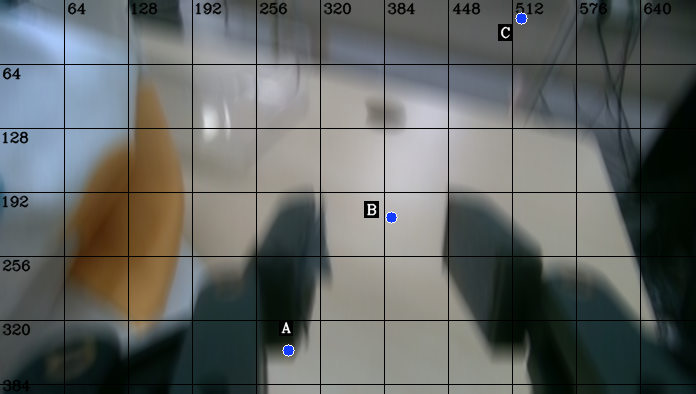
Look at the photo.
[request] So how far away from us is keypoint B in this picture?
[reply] It's 30.0 cm away.
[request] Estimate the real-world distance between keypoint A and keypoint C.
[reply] It comes to 157.6 cm.
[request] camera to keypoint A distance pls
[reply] 7.6 cm or so.
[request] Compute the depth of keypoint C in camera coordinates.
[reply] It's 132.4 cm away.
